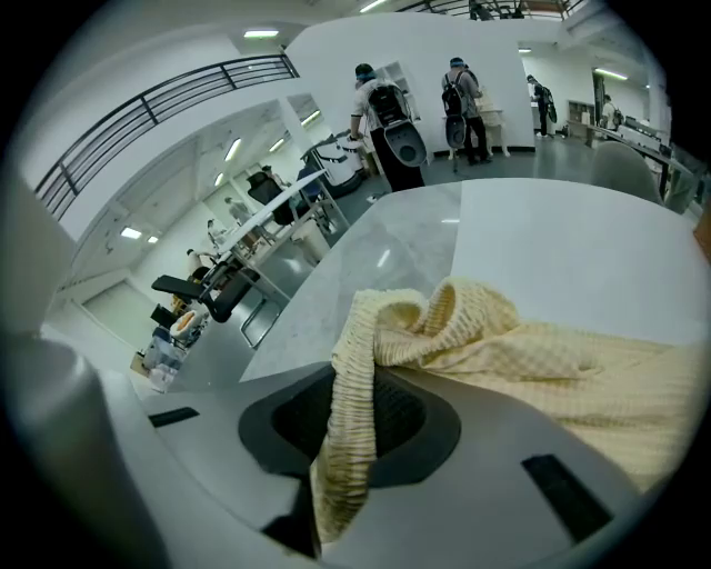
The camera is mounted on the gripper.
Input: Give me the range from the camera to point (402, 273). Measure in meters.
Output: Roughly 0.207 m from the viewpoint.
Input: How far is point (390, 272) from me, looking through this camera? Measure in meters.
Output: That's 0.218 m.
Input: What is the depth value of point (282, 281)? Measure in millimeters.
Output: The camera is 1909 mm from point (282, 281).
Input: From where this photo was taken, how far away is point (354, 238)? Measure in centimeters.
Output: Looks like 31.4 cm.
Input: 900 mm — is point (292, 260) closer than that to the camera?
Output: No
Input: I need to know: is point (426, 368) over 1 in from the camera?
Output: Yes
